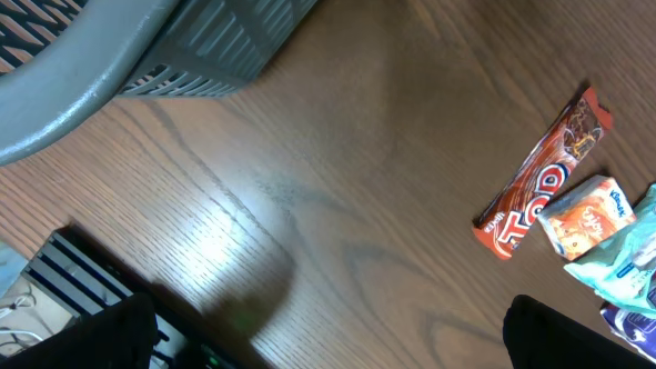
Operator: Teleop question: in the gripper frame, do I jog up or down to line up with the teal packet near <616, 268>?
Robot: The gripper should go down.
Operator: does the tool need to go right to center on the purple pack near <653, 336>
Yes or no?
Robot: Yes.
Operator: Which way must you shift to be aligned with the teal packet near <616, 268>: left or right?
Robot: Looks like right.
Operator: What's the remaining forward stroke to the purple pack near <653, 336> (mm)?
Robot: 167mm from the fingertips.
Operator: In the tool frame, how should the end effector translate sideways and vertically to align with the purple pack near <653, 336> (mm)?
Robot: The gripper should go 301mm to the right and 197mm down.
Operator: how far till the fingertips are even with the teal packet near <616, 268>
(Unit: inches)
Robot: It's 7.9in.
